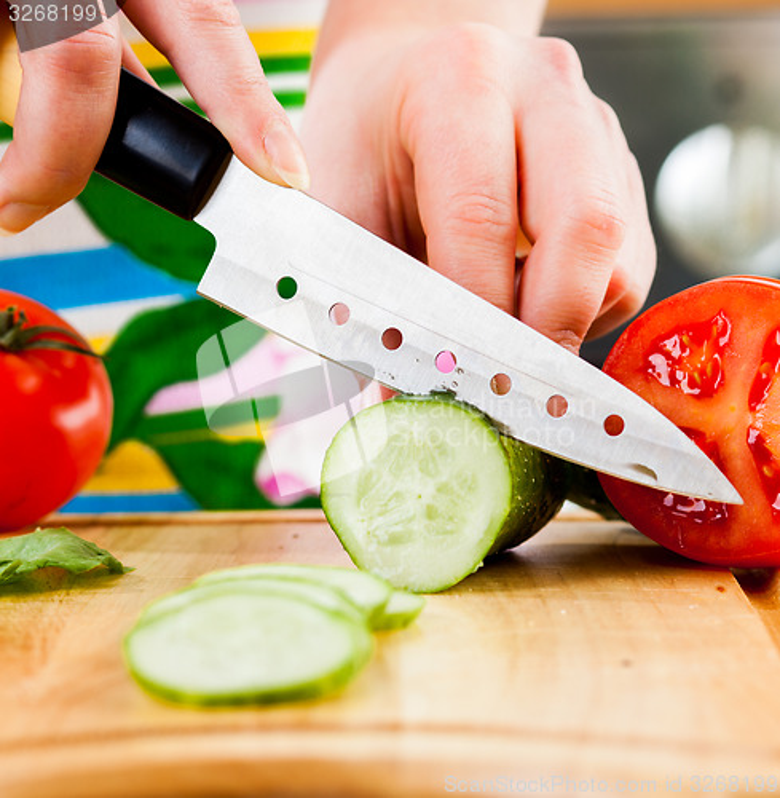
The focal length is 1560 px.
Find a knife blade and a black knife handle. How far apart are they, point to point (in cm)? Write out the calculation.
Knife blade: pixel (429, 335), depth ≈ 33.0 cm
Black knife handle: pixel (163, 149), depth ≈ 33.0 cm
Difference across the image ≈ 6.9 cm
Depth difference = 33.0 - 33.0 = 0.0 cm
Straight-line distance = √(difference across the image² + depth difference²) = √(6.9² + 0.0²) = 6.9 cm
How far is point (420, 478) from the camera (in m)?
0.321
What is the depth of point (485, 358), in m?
0.329
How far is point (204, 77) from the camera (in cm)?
31.9
